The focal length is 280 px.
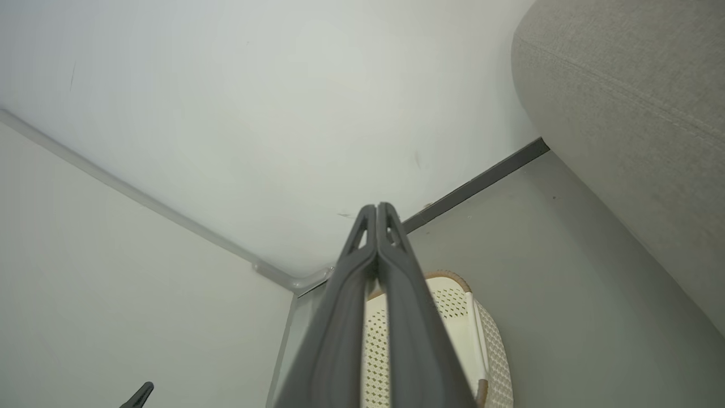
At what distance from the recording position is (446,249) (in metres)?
0.65

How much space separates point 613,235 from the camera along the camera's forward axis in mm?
427

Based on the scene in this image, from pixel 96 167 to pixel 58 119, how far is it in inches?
4.99

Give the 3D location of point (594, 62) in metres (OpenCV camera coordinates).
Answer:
(0.208, -0.125, 0.244)

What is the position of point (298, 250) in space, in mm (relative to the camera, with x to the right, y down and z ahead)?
(-192, 149, 824)

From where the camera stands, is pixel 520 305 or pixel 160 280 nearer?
pixel 520 305

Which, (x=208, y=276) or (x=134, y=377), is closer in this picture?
(x=134, y=377)

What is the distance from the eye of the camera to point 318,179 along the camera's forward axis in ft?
2.16

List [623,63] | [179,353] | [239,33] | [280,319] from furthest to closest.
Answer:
[280,319] → [179,353] → [239,33] → [623,63]

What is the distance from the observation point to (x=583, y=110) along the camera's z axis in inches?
10.79

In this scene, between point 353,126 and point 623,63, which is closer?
point 623,63

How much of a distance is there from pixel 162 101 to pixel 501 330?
2.490 ft

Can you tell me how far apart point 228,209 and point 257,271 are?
0.20 m

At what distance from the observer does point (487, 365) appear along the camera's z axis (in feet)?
1.05

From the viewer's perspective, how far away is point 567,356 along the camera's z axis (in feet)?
1.25

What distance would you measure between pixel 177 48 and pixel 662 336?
83.4cm

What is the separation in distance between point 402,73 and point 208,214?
60.9cm

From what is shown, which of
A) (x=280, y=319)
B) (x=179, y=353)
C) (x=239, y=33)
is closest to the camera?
(x=239, y=33)

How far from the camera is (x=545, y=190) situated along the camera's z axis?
557mm

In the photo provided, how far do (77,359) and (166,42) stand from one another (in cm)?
59.2

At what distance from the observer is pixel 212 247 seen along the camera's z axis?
75.3 centimetres

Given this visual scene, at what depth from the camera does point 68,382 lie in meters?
0.45

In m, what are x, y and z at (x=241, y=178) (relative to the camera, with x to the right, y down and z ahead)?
(-0.294, -0.052, 0.664)
